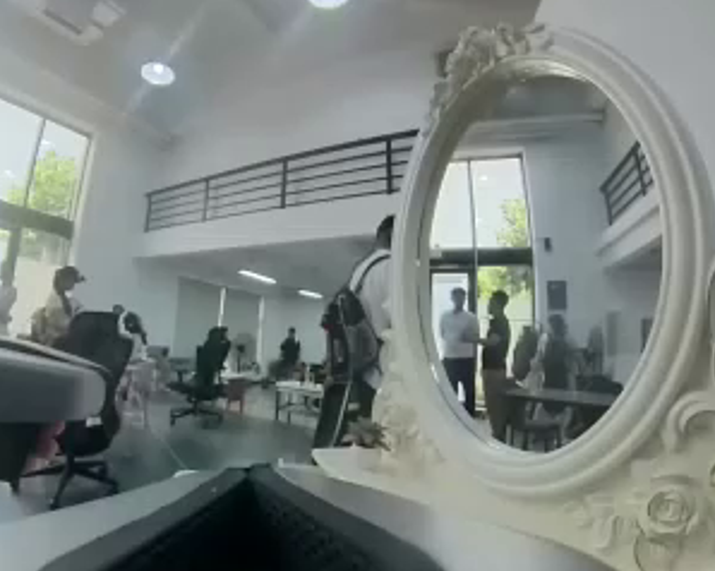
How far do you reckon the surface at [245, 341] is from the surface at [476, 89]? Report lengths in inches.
About 222.1 in apart.
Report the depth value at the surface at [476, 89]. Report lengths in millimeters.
Roughly 603 mm.
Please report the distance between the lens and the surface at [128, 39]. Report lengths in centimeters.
Roughly 351.4 cm from the viewpoint.
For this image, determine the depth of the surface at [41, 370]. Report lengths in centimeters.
The camera is 12.2 cm from the surface at [41, 370].
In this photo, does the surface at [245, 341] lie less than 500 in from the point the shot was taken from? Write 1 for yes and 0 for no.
1
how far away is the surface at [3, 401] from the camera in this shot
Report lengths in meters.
It's 0.108 m away.
